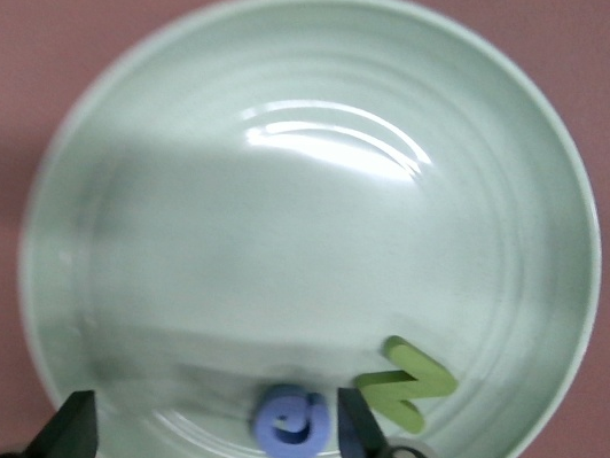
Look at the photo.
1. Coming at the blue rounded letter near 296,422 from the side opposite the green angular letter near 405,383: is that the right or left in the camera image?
left
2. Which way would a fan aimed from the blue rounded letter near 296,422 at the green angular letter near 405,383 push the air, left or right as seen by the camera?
right
